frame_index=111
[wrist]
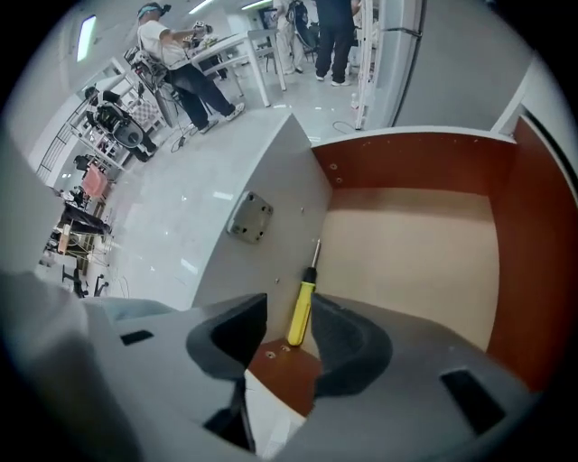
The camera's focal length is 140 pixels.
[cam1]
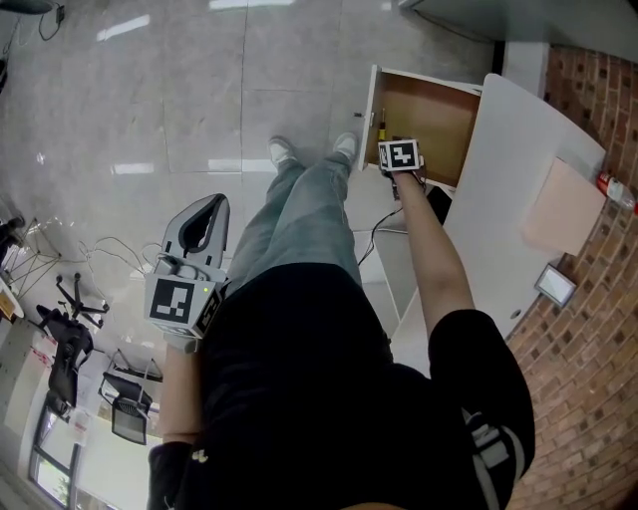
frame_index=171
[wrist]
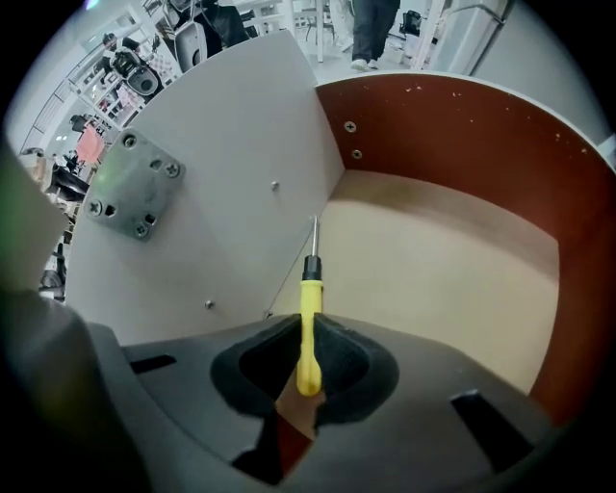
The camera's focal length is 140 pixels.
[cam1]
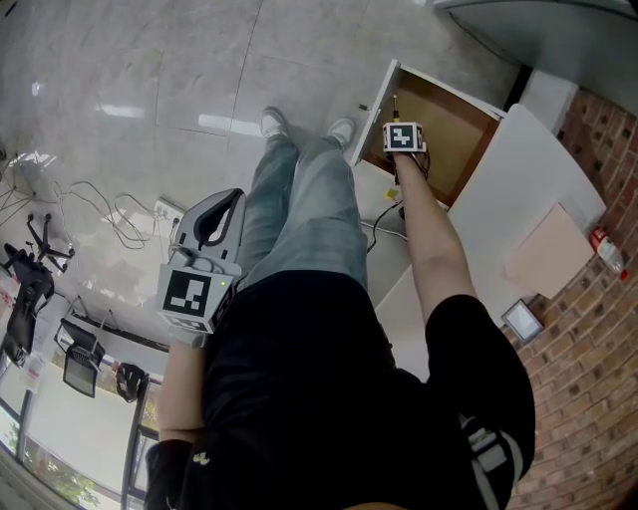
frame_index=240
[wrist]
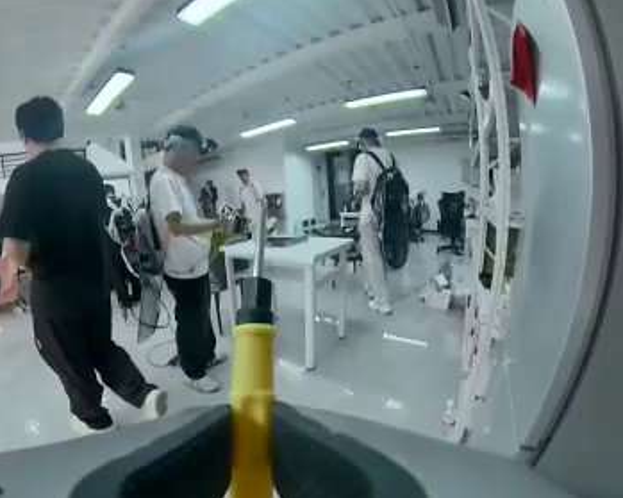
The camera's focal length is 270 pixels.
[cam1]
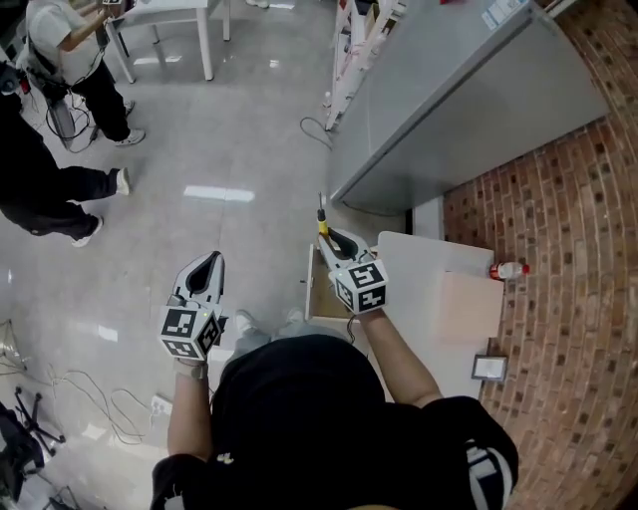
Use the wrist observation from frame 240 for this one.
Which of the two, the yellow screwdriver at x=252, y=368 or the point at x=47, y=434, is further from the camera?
the point at x=47, y=434
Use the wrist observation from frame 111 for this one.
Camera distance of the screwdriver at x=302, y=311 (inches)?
6.8in
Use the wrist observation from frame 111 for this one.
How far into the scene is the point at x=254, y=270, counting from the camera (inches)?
5.0in
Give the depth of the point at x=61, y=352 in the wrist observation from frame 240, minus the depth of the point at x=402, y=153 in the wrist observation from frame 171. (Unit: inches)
26.1in
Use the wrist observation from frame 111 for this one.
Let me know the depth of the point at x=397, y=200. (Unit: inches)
6.6in
